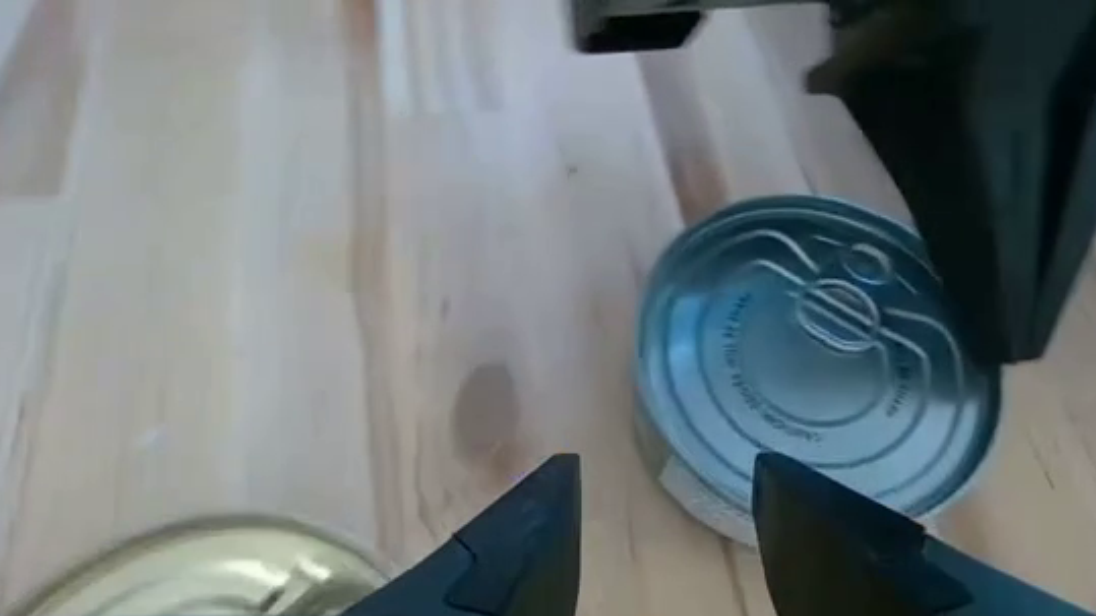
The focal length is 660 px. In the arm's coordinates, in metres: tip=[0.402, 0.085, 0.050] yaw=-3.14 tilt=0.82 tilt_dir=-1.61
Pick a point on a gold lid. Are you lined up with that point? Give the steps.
Gold lid: pixel (198, 580)
Going straight down, the gripper lands at: (646, 548)
Error right in the image ~ -0.082 m
Error up in the image ~ -0.015 m
Image right, in the arm's axes = (cos(yaw), sin(yaw)) = (cos(-3.14), sin(-3.14)) = (-1.000, -0.002)
Image up, in the arm's axes = (-sin(yaw), cos(yaw)) = (0.002, -1.000)
Move = error right * image right + error up * image up = -0.082 * (-1.000, -0.002) + (-0.015) * (0.002, -1.000) = (0.082, 0.015) m
New position = tip + move = (0.402, 0.085) + (0.082, 0.015) = (0.484, 0.100) m
Distance to move = sqrt(0.082**2 + 0.015**2) = 0.083 m
Lined up (within 0.02 m)? 0.083 >= 0.02, so no
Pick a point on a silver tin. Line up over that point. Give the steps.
Silver tin: pixel (816, 356)
Going straight down, the gripper lands at: (646, 548)
Error right in the image ~ 0.036 m
Error up in the image ~ 0.037 m
Image right, in the arm's axes = (cos(yaw), sin(yaw)) = (cos(-3.14), sin(-3.14)) = (-1.000, -0.002)
Image up, in the arm's axes = (-sin(yaw), cos(yaw)) = (0.002, -1.000)
Move = error right * image right + error up * image up = 0.036 * (-1.000, -0.002) + 0.037 * (0.002, -1.000) = (-0.036, -0.037) m
New position = tip + move = (0.402, 0.085) + (-0.036, -0.037) = (0.366, 0.048) m
Distance to move = sqrt((-0.036)**2 + (-0.037)**2) = 0.052 m
Lined up to begin with (within 0.02 m)? 0.052 >= 0.02, so no
